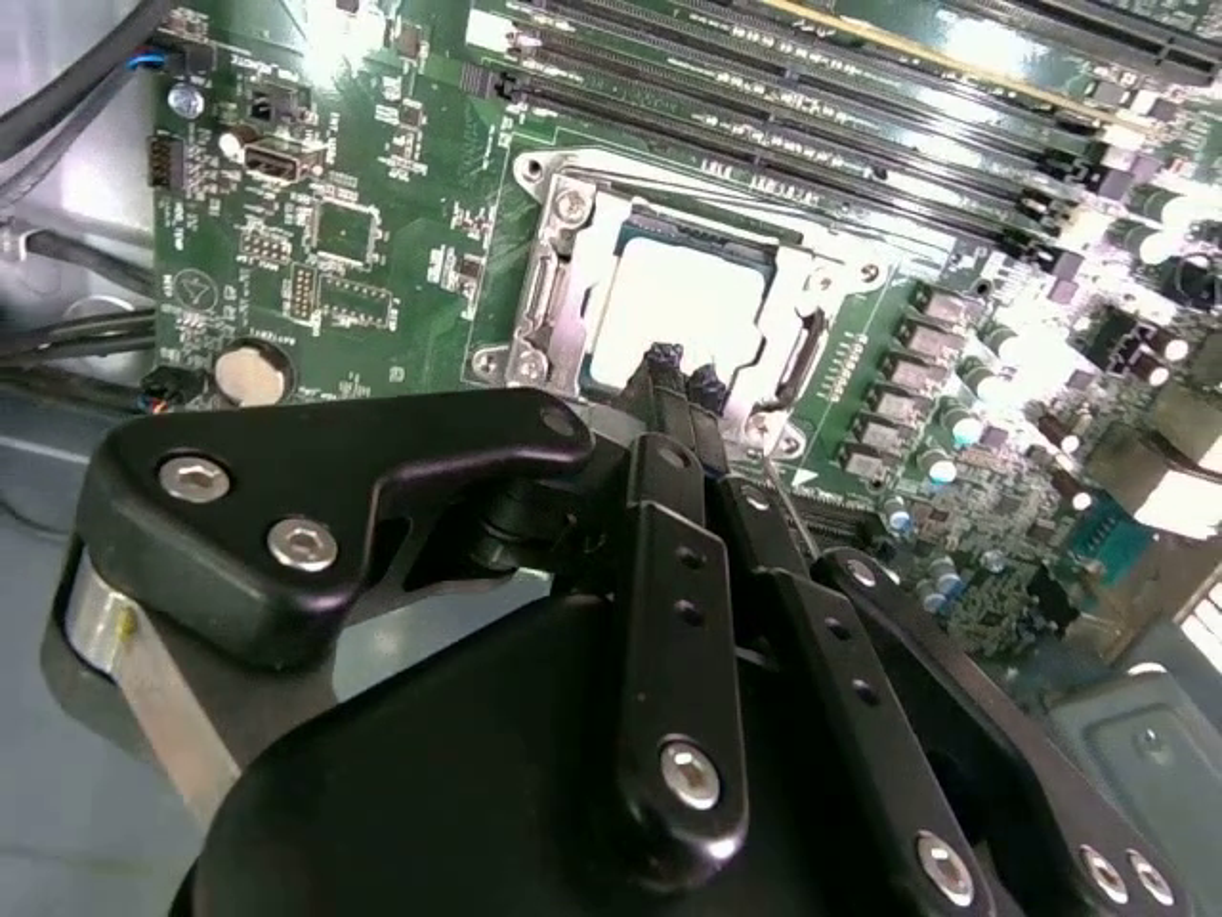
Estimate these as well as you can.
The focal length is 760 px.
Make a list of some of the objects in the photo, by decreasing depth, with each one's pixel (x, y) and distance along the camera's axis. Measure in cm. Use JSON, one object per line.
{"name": "black cable", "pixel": [42, 383], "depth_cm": 24.4}
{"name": "black cable", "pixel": [109, 344], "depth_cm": 23.1}
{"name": "black cable", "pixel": [67, 331], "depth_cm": 22.8}
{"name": "black cable", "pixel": [46, 243], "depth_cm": 22.2}
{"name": "green computer motherboard", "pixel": [946, 268], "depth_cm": 20.4}
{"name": "black ram slot", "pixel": [881, 157], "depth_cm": 18.9}
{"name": "black ram slot", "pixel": [665, 134], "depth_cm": 18.7}
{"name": "black ram slot", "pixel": [1098, 31], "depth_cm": 17.3}
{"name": "black cable", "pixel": [44, 161], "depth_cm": 15.0}
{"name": "black cable", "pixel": [33, 119], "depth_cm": 14.8}

